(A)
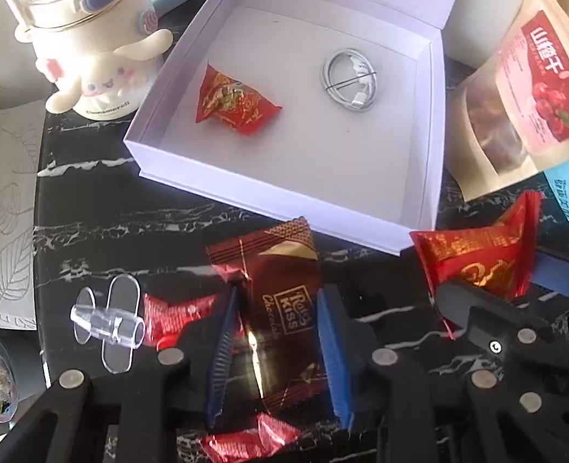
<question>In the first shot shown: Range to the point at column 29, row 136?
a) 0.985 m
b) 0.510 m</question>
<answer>b</answer>
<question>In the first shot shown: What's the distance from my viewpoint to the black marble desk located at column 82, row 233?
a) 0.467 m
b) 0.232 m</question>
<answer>b</answer>
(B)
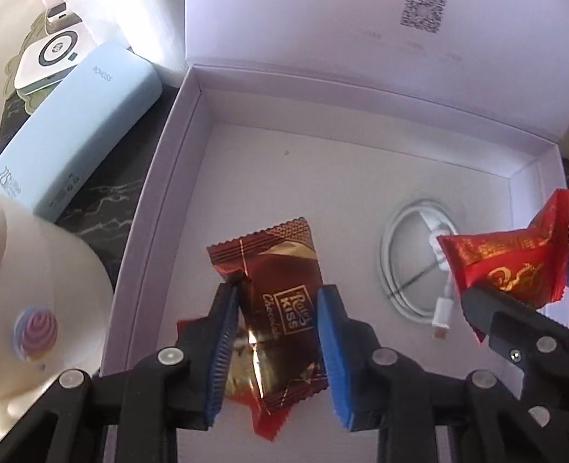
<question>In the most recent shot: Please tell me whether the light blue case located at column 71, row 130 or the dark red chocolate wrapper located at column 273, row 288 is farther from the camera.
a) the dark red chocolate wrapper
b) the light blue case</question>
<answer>b</answer>
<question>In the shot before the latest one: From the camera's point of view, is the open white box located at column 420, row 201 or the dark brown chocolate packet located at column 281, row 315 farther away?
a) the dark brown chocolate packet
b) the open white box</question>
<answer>b</answer>
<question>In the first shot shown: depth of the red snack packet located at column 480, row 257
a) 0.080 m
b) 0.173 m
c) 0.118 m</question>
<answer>c</answer>
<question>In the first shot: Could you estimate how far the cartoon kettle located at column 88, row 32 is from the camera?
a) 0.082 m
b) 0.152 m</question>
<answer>b</answer>
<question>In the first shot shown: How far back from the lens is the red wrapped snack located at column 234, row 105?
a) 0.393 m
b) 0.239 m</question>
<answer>b</answer>
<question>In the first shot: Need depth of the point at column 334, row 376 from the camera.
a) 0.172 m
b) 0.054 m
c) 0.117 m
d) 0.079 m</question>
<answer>d</answer>
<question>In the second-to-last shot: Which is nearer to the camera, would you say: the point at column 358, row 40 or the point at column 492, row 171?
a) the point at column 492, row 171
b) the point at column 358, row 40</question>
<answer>a</answer>
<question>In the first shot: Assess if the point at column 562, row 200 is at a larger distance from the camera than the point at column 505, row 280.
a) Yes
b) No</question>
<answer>a</answer>
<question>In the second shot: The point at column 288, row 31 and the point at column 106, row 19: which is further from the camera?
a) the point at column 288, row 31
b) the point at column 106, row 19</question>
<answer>b</answer>
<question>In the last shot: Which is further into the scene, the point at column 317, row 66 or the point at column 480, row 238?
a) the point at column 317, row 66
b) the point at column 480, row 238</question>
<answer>a</answer>
